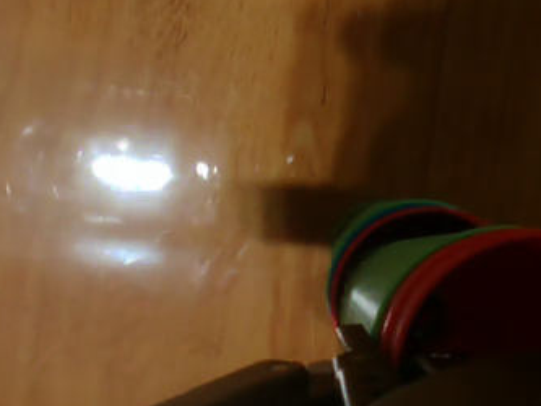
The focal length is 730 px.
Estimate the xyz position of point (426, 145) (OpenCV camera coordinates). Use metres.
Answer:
(0.084, -0.031, 0.399)

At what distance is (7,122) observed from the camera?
1.262 ft

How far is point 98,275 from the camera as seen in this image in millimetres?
396

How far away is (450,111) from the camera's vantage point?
39.8 centimetres

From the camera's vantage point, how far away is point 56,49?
1.254ft

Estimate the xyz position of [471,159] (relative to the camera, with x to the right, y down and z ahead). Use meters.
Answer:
(0.109, -0.024, 0.402)

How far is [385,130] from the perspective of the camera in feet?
1.303

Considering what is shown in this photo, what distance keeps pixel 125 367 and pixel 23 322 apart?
0.197 feet

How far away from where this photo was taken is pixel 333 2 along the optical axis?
38.8 cm

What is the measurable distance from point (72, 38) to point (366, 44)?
156 millimetres

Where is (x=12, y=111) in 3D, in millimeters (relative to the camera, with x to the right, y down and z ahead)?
(-137, -49, 384)

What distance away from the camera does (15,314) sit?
39.5cm

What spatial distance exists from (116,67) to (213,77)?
5.2 centimetres

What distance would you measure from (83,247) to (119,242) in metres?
0.019

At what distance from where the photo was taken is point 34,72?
38.3cm

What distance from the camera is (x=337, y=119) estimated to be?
395 mm

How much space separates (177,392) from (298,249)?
0.334 ft
